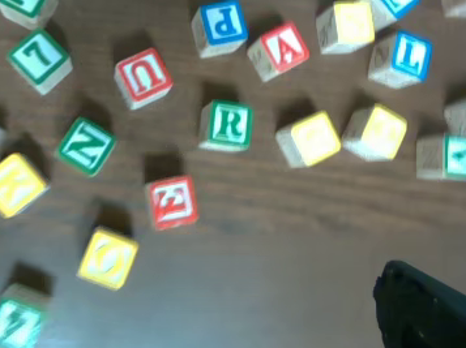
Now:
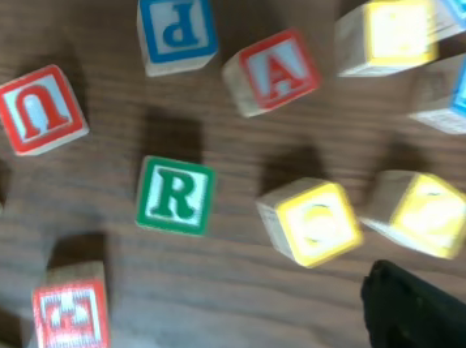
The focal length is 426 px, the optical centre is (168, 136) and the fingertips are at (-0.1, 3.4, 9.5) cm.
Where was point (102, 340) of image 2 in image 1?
[192, 215]
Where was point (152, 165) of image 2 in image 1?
[216, 104]
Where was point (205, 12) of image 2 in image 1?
[239, 14]
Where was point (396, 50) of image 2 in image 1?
[354, 35]
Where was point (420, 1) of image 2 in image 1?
[366, 3]
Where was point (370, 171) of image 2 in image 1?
[344, 114]
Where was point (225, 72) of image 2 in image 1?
[249, 52]
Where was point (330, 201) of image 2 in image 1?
[322, 125]
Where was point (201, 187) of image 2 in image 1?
[245, 118]
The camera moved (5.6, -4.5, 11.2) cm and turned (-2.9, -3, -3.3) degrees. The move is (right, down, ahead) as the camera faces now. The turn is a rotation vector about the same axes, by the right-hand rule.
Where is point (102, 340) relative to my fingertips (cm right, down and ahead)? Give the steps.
In image 1: (192, 215)
Lens distortion: small
Corrected for the turn = (192, 215) rotated by (2.9, 3, 3.3) degrees = (210, 195)
Parallax in y = 195 − 340 = -145 px
Pixels from centre = 195 − 136 = 59 px
Depth = (focal length × move down − pixels from centre × move ahead) ÷ parallax = (426 × (-4.5) − 59 × 11.2) ÷ (-145) = (-1917 − 660.8) ÷ (-145) = -2577.8 ÷ (-145) = 17.8 cm
Right of the camera = (x − centre x) × depth ÷ focal length = (102 − 168) × 17.8 ÷ 426 = -2.8 cm
Down from the camera = (y − centre y) × depth ÷ focal length = (340 − 136) × 17.8 ÷ 426 = 8.5 cm
From the fingertips = (right, down, depth) − fingertips = (-2.8, 8.5, 17.8) − (-0.1, 3.4, 9.5) = (-2.7, 5.1, 8.3) cm
Between the fingers? no
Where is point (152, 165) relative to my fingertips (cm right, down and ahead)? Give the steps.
In image 1: (216, 104)
Lens distortion: small
Corrected for the turn = (216, 104) rotated by (2.9, 3, 3.3) degrees = (241, 85)
Parallax in x = 241 − 152 = 89 px
Pixels from centre = 241 − 168 = 73 px
Depth = (focal length × move right − pixels from centre × move ahead) ÷ parallax = (426 × 5.6 − 73 × 11.2) ÷ 89 = (2385.6 − 817.6) ÷ 89 = 1568 ÷ 89 = 17.6 cm
Right of the camera = (x − centre x) × depth ÷ focal length = (152 − 168) × 17.6 ÷ 426 = -0.7 cm
Down from the camera = (y − centre y) × depth ÷ focal length = (165 − 136) × 17.6 ÷ 426 = 1.2 cm
From the fingertips = (right, down, depth) − fingertips = (-0.7, 1.2, 17.6) − (-0.1, 3.4, 9.5) = (-0.6, -2.2, 8.1) cm
Between the fingers? no
